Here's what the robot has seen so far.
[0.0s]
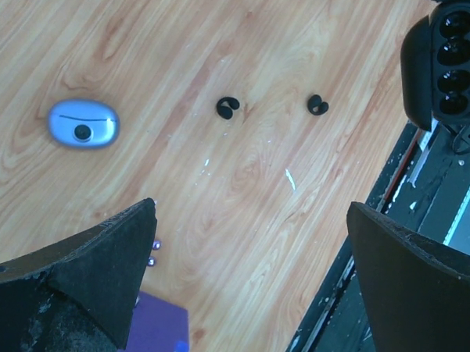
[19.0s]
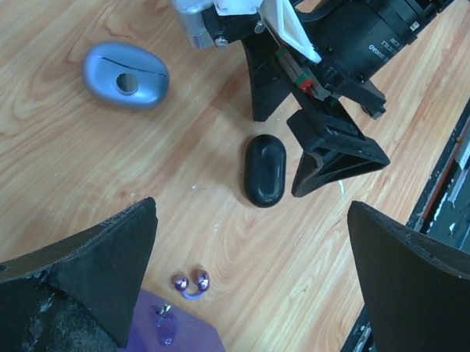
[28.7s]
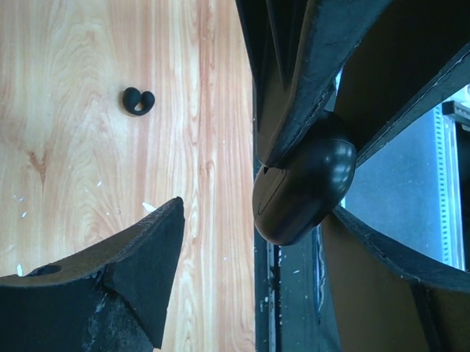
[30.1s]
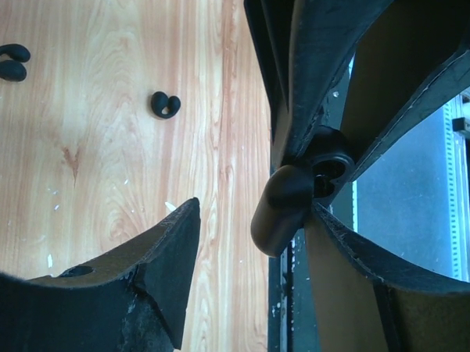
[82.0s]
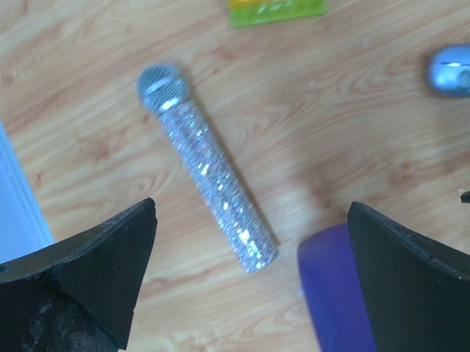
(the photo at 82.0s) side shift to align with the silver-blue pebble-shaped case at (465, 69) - Right 18.9 cm.
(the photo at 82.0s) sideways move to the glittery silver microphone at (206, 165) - Left 4.7 cm.
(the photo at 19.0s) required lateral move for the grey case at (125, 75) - Left.
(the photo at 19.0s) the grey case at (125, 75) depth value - 24.7 cm.
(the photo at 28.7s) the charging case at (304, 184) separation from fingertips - 4.1 cm.
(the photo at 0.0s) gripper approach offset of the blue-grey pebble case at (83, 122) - 14.6 cm.
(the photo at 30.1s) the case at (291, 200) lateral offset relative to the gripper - Right 1.5 cm.
